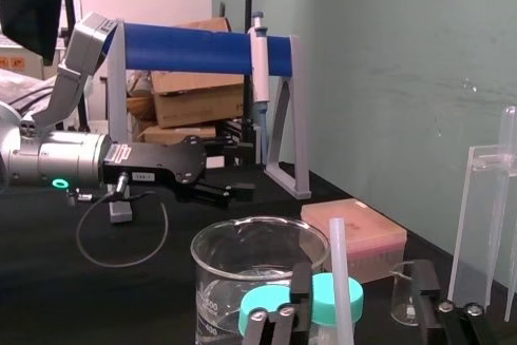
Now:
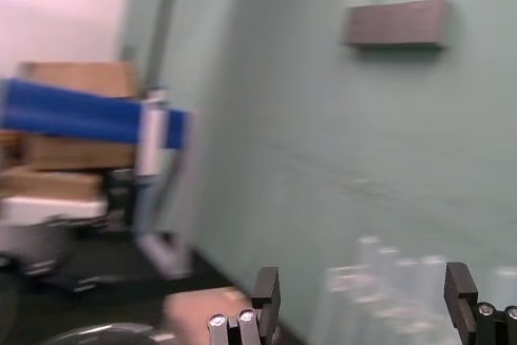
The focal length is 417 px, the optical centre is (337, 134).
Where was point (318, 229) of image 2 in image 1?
[432, 146]
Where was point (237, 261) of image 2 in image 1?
[354, 188]
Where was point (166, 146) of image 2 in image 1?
[275, 73]
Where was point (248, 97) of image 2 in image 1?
[342, 26]
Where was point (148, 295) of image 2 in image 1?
[281, 212]
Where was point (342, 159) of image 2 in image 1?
[450, 70]
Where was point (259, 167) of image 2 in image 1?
[362, 94]
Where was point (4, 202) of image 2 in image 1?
hidden
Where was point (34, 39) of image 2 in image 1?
[141, 12]
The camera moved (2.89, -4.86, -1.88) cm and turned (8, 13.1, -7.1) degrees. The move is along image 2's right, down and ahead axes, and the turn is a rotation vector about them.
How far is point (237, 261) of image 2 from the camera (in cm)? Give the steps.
Same point in image 1: (354, 188)
Lens distortion: small
Corrected for the turn = (354, 188) rotated by (-8, -13.1, 7.1) degrees = (246, 246)
Parallax in y = 246 - 261 = -15 px
Pixels from centre = 246 - 134 = 112 px
Depth = (focal length · move down - pixels from centre · move ahead) / parallax = (417 · (-4.86) - 112 · (-1.88)) / (-15) = (-2026.62 - (-210.56)) / (-15) = -1816.06 / (-15) = 121.1 cm
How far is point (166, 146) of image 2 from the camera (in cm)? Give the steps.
Same point in image 1: (275, 73)
Lens distortion: small
Corrected for the turn = (275, 73) rotated by (-8, -13.1, 7.1) degrees = (179, 116)
Parallax in y = 116 - 146 = -30 px
Pixels from centre = 116 - 134 = -18 px
Depth = (focal length · move down - pixels from centre · move ahead) / parallax = (417 · (-4.86) - (-18) · (-1.88)) / (-30) = (-2026.62 - 33.84) / (-30) = -2060.46 / (-30) = 68.7 cm
